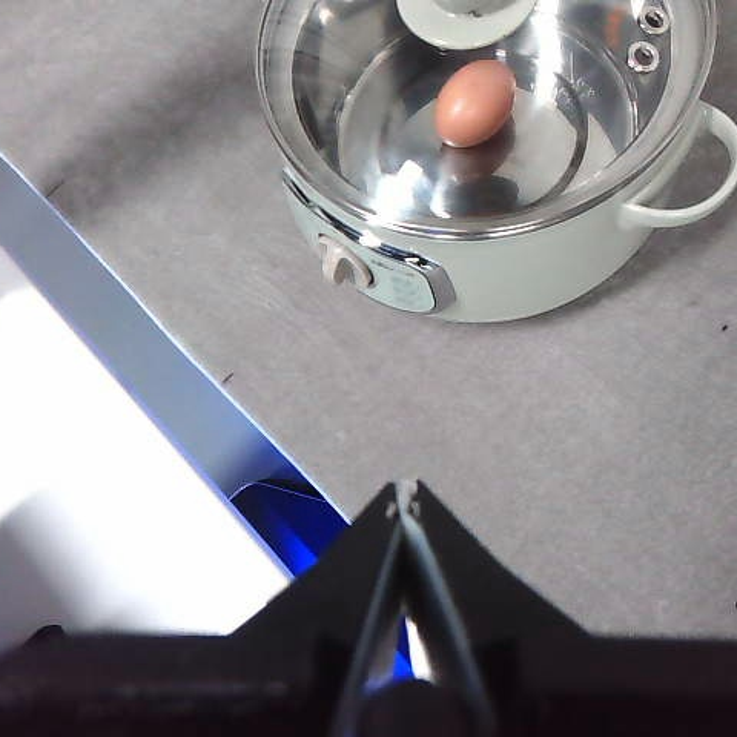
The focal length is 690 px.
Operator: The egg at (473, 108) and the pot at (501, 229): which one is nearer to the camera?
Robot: The pot, it seems.
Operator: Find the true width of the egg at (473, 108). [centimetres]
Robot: Something like 4.7 centimetres.
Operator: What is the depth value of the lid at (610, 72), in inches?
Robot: Roughly 16.1 inches from the viewpoint.
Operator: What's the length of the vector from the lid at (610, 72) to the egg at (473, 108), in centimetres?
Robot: Straight line: 8.2 centimetres.
